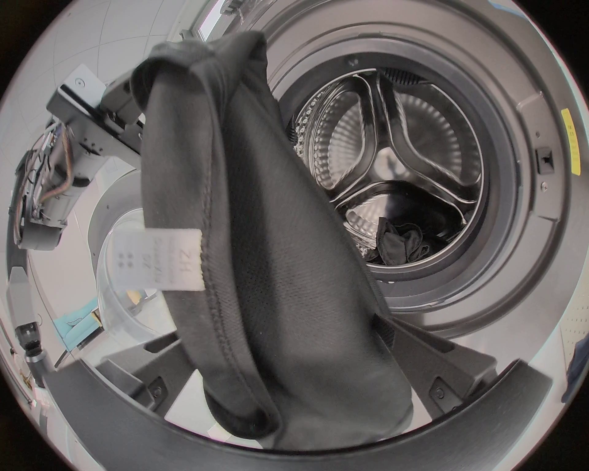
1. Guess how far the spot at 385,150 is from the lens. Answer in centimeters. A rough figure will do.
approximately 32 centimeters
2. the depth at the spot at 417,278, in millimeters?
approximately 198 millimeters
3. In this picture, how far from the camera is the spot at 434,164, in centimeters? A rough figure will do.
approximately 28 centimeters
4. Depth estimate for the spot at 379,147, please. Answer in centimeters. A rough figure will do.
approximately 33 centimeters
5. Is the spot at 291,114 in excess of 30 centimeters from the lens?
nope
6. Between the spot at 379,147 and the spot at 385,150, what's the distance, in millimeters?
approximately 18 millimeters
